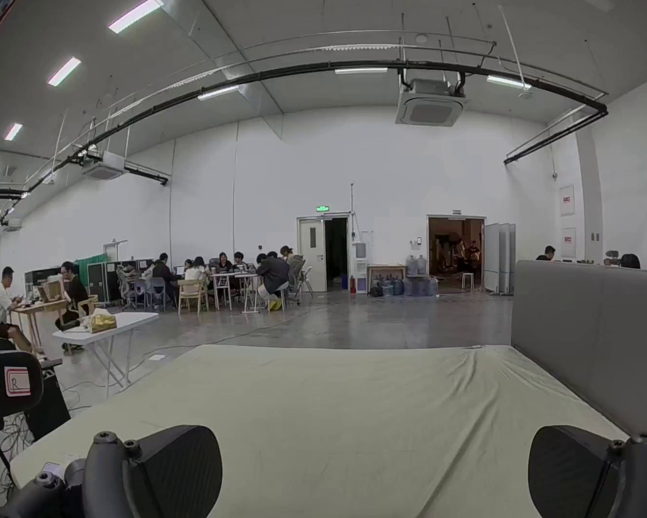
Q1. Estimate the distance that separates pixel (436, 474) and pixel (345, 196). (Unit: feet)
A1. 22.6

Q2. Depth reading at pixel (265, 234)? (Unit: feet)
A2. 23.5

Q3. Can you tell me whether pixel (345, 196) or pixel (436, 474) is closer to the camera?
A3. pixel (436, 474)

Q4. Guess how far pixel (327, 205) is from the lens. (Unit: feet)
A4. 23.2

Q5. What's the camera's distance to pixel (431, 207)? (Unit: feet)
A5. 22.2

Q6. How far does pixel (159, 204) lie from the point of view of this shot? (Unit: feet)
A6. 24.0

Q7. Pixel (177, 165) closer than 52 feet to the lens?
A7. yes

